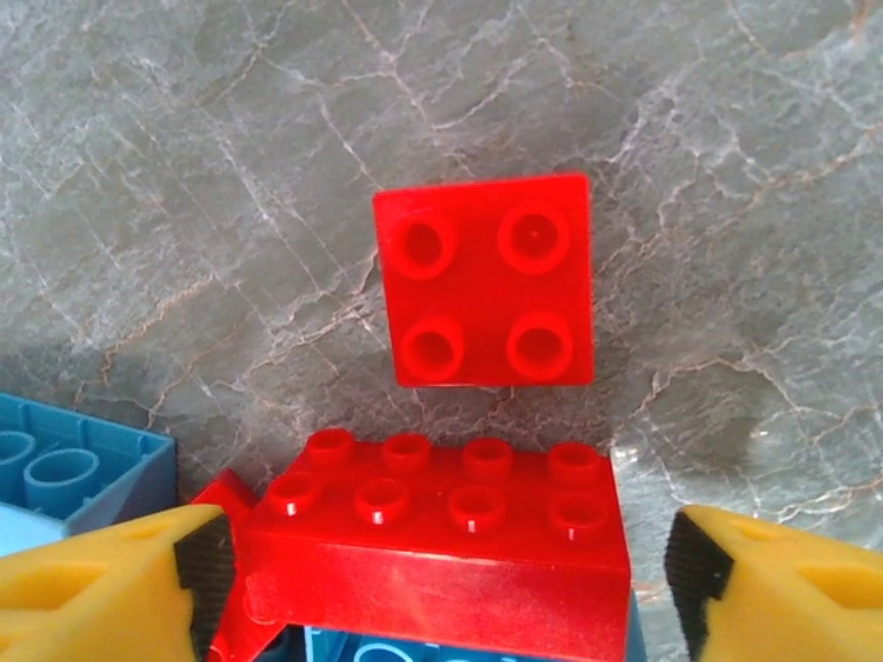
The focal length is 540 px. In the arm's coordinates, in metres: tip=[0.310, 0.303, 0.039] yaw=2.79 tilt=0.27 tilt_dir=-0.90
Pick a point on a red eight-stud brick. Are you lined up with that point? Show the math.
Red eight-stud brick: at (442, 531)
Going straight down, the gripper lands at: (449, 529)
Error right in the image ~ 0.000 m
Error up in the image ~ 0.004 m
Image right, in the arm's axes = (cos(yaw), sin(yaw)) = (cos(2.79), sin(2.79)) = (-0.939, 0.344)
Image up, in the arm's axes = (-sin(yaw), cos(yaw)) = (-0.344, -0.939)
Move = error right * image right + error up * image up = 0.000 * (-0.939, 0.344) + 0.004 * (-0.344, -0.939) = (-0.001, -0.004) m
New position = tip + move = (0.310, 0.303) + (-0.001, -0.004) = (0.309, 0.299) m
Length of the move = sqrt((-0.001)**2 + (-0.004)**2) = 0.004 m
Lined up (within 0.02 m)? 0.004 < 0.02, so yes
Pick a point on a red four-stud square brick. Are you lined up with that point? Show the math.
Red four-stud square brick: at (489, 283)
Going straight down, the gripper lands at: (449, 529)
Error right in the image ~ 0.005 m
Error up in the image ~ 0.044 m
Image right, in the arm's axes = (cos(yaw), sin(yaw)) = (cos(2.79), sin(2.79)) = (-0.939, 0.344)
Image up, in the arm's axes = (-sin(yaw), cos(yaw)) = (-0.344, -0.939)
Move = error right * image right + error up * image up = 0.005 * (-0.939, 0.344) + 0.044 * (-0.344, -0.939) = (-0.020, -0.040) m
New position = tip + move = (0.310, 0.303) + (-0.020, -0.040) = (0.290, 0.263) m
Length of the move = sqrt((-0.020)**2 + (-0.040)**2) = 0.045 m
Lined up (within 0.02 m)? 0.045 >= 0.02, so no
